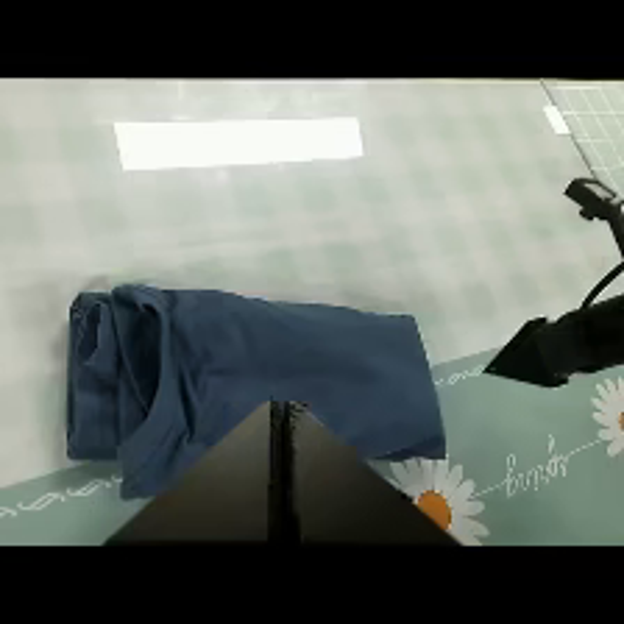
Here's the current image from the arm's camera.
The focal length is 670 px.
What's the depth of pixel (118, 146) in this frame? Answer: As far as I can tell, pixel (118, 146) is 0.625m from the camera.
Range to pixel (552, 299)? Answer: Seen from the camera, pixel (552, 299) lies at a depth of 0.789m.
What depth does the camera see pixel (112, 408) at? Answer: Pixel (112, 408) sits 0.505m from the camera.
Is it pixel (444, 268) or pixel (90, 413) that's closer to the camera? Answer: Looking at pixel (444, 268) and pixel (90, 413), the camera sits closer to pixel (90, 413).
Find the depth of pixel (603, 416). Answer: The camera sees pixel (603, 416) at a depth of 0.746m.
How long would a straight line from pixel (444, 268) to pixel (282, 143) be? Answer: Measured in 3D, the distance from pixel (444, 268) to pixel (282, 143) is 0.221m.
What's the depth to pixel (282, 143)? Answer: In this image, the depth of pixel (282, 143) is roughly 0.709m.
